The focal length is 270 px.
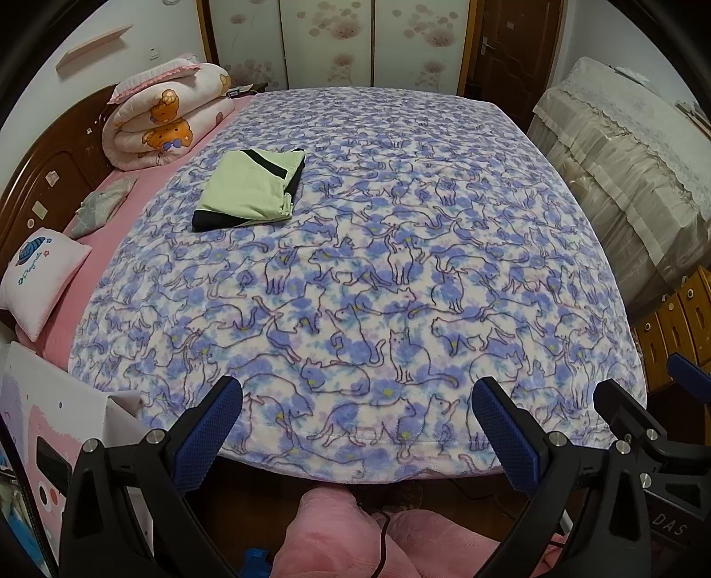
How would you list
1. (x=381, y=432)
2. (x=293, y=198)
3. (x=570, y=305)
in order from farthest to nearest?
(x=293, y=198) > (x=570, y=305) > (x=381, y=432)

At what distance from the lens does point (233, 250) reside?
55.3cm

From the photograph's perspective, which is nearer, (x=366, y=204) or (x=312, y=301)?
(x=312, y=301)

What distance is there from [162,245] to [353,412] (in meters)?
0.608

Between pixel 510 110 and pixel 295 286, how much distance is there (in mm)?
3035

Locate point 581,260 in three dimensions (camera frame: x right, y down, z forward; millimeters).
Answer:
(606, -107, 532)

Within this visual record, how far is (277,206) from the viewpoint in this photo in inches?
23.15

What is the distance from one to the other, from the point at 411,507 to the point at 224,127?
168.1 centimetres

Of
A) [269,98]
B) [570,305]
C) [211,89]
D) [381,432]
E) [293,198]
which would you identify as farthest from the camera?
[269,98]

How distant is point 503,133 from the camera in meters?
0.894

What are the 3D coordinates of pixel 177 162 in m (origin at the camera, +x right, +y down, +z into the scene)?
(-0.724, -0.571, 0.846)

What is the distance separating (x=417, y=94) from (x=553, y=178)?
36.41 inches

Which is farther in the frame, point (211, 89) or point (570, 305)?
point (211, 89)

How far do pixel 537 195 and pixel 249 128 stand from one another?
112.5 centimetres

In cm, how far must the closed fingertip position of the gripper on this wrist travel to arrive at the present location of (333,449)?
30.3

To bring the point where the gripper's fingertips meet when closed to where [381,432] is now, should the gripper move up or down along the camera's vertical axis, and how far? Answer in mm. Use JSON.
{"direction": "down", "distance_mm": 160}

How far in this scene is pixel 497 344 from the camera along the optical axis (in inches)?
17.21

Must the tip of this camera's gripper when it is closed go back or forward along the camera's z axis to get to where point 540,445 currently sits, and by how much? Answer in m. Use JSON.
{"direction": "back", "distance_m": 0.066}

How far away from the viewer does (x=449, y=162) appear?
730 millimetres

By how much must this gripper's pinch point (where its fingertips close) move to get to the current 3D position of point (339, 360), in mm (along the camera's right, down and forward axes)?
(-22, 60, 303)

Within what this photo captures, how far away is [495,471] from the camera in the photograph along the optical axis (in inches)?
13.34

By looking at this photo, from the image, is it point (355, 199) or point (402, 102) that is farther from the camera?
point (402, 102)

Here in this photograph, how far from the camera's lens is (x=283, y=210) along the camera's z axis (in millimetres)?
592

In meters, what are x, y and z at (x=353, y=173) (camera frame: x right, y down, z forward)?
(0.001, -0.349, 0.691)

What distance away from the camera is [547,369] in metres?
0.406

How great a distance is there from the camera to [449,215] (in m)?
0.601

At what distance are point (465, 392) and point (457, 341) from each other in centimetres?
9.0
